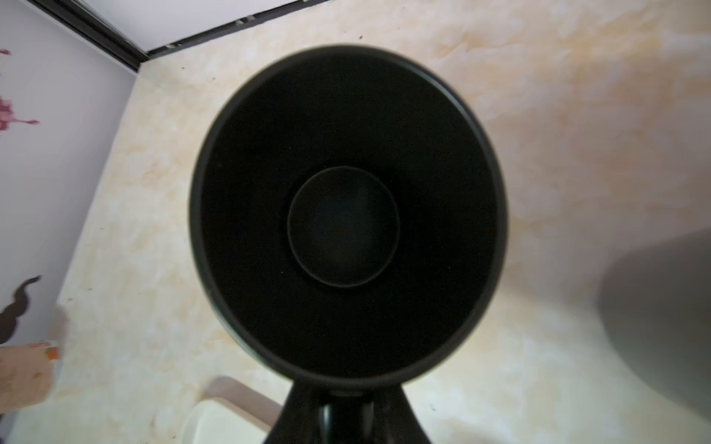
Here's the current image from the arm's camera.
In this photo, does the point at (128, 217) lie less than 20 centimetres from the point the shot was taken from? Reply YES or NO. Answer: NO
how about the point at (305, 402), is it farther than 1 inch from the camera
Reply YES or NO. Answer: YES
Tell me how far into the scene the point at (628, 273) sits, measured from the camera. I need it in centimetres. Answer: 13.7 centimetres
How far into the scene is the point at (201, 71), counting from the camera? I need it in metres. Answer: 0.370 metres
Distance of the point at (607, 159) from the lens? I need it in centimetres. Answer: 15.2 centimetres
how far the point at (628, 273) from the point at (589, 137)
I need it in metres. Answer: 0.079 metres
